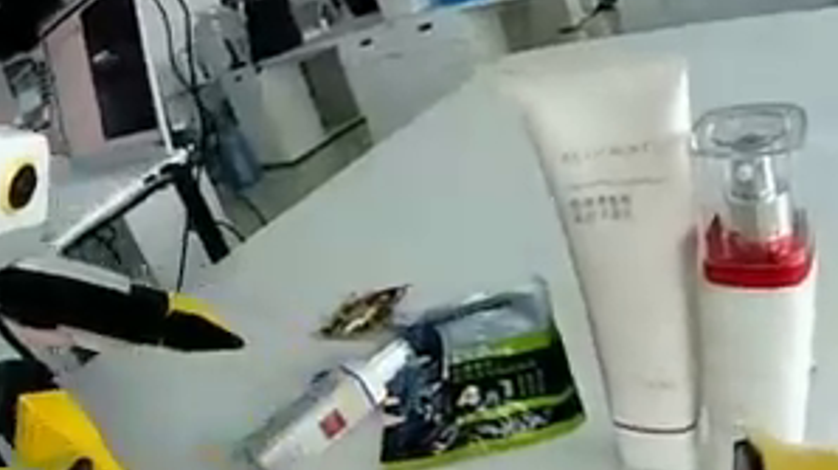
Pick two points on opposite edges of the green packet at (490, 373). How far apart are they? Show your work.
Actual span ≈ 10.6 cm
Edge pixels: (395, 397), (564, 355)
Apparent span = √((564 - 395)² + (397 - 355)²) = 174 px
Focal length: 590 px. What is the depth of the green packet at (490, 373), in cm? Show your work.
Distance = focal length × actual span / apparent span = 590 × 10.6 / 174 = 35.9 cm
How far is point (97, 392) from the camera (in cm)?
47.6
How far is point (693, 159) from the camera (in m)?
0.173
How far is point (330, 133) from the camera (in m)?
4.162
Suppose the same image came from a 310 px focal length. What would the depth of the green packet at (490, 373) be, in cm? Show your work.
Distance = focal length × actual span / apparent span = 310 × 10.6 / 174 = 18.9 cm
